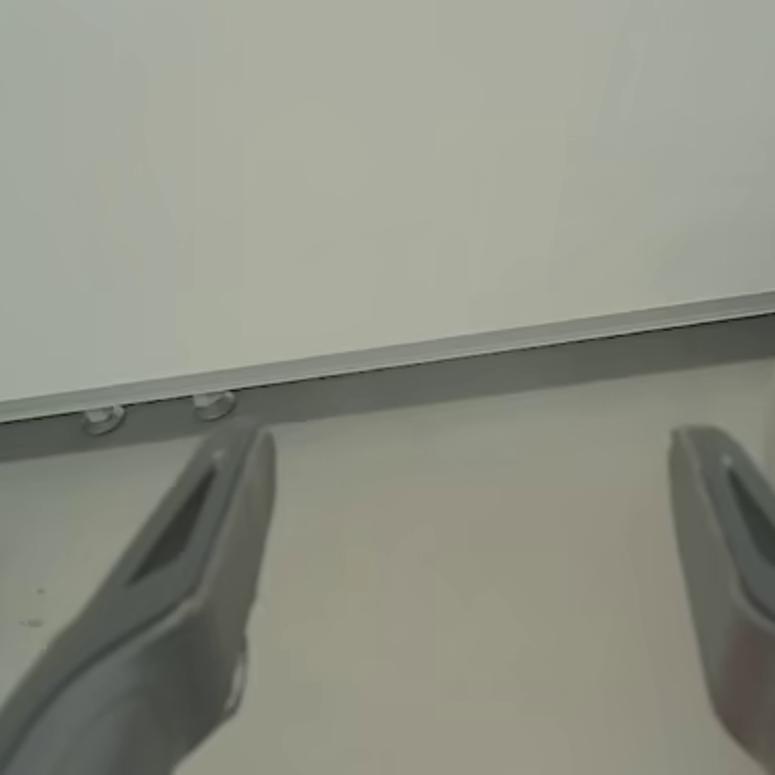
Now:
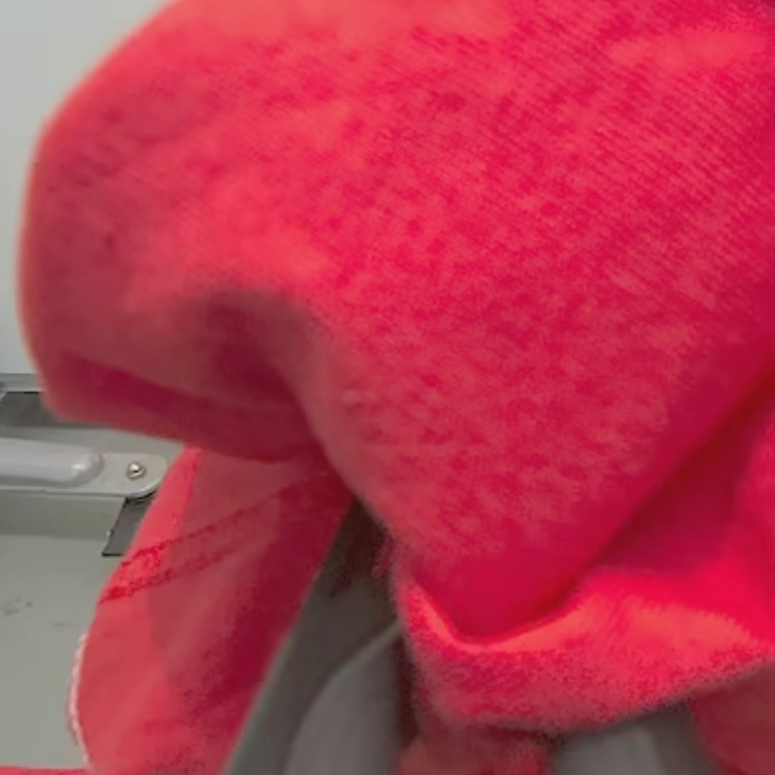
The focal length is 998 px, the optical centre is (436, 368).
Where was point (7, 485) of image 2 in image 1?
out of view
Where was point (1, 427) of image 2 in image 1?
out of view
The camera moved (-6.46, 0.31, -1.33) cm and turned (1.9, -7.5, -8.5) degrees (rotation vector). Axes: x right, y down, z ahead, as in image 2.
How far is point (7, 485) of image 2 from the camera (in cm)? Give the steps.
In image 1: out of view, so can't triangulate
Depth by eye: about 79.1 cm
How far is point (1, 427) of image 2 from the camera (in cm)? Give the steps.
In image 1: out of view, so can't triangulate
Depth by eye: about 95.5 cm
